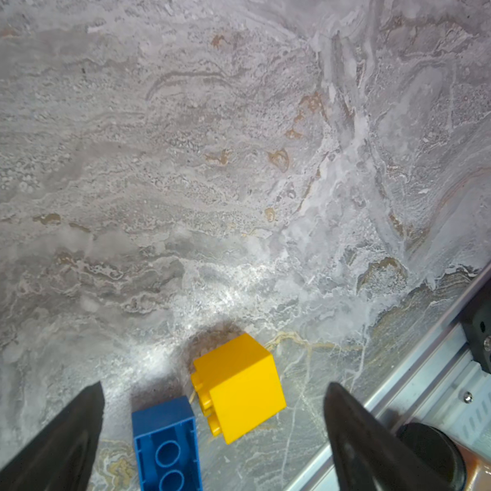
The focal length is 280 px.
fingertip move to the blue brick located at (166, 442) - 2.4 cm left, 6.4 cm down and 2.3 cm forward
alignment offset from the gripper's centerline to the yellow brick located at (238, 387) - 1.4 cm right and 4.1 cm down
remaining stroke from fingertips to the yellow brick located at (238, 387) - 3.6 cm
